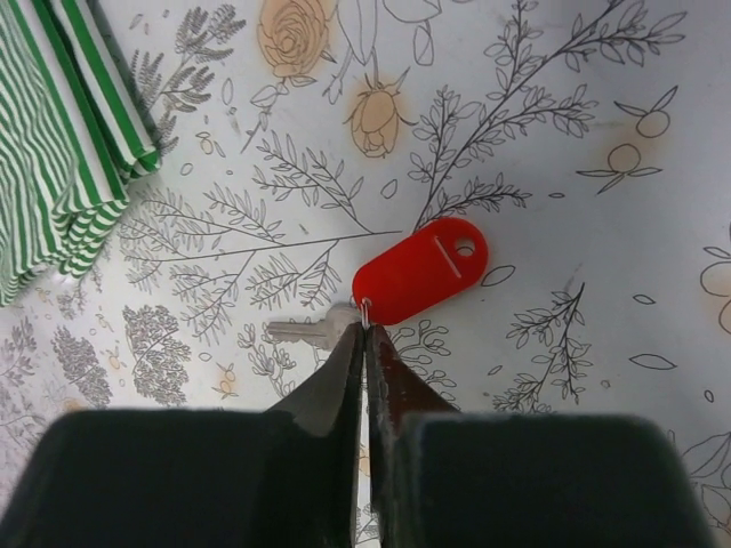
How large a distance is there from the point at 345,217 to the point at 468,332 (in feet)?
0.180

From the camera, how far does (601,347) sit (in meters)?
0.122

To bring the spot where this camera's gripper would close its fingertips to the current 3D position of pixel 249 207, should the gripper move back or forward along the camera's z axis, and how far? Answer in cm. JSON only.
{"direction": "forward", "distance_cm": 2.0}

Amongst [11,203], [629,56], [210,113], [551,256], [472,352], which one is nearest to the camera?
[629,56]

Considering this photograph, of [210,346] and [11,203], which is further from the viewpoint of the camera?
[11,203]

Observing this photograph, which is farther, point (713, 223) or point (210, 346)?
point (210, 346)

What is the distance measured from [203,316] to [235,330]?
2.0cm

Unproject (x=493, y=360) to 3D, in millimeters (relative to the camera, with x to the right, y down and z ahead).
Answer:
(39, 25, 139)

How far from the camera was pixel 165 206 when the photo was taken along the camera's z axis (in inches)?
7.64

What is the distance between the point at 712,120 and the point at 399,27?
7.9 centimetres

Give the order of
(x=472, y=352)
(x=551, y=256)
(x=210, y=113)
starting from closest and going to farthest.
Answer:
(x=551, y=256), (x=472, y=352), (x=210, y=113)

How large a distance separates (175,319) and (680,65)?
0.214 meters

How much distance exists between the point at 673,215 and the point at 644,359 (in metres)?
0.039

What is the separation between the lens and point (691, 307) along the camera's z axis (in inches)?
4.26

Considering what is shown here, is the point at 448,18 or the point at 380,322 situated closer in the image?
the point at 448,18

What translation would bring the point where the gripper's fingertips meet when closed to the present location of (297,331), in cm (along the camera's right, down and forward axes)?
(-2.8, 0.2, 2.9)

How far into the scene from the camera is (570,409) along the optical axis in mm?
132

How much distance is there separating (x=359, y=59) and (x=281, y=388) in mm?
134

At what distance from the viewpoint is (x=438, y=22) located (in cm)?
11.6

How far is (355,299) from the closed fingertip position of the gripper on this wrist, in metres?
0.012

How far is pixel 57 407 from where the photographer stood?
1.093ft

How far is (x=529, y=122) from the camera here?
0.113m

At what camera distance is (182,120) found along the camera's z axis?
17.3 cm

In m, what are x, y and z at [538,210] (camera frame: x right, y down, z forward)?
(0.045, -0.018, 0.119)

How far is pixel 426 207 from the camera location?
5.29 inches

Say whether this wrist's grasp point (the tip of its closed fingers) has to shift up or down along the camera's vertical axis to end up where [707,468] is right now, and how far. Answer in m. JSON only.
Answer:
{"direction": "down", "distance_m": 0.032}

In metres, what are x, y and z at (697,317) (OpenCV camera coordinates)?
(0.080, 0.010, 0.108)
